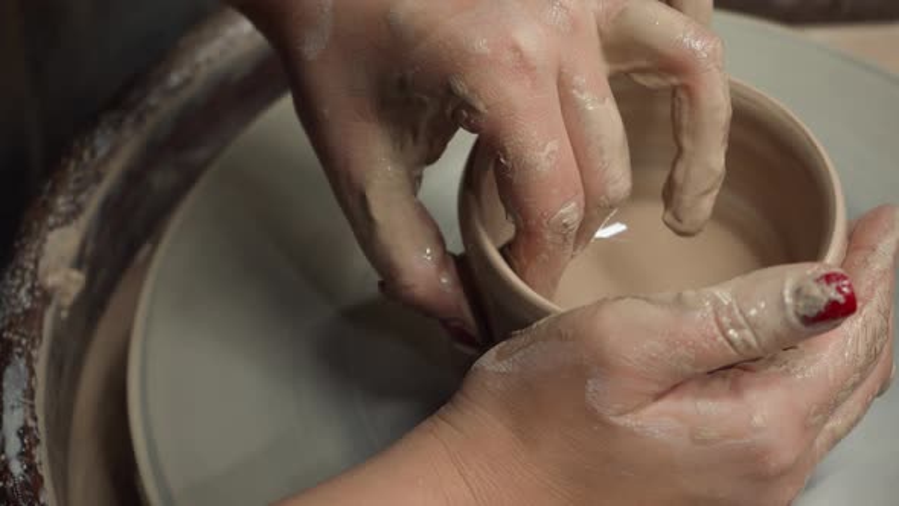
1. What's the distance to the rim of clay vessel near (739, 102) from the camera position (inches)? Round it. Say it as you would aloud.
eighteen inches
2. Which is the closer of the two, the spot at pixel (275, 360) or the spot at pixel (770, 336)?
the spot at pixel (770, 336)
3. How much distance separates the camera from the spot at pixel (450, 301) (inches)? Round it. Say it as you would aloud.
eighteen inches
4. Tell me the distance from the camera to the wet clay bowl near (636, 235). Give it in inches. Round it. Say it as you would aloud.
twenty inches
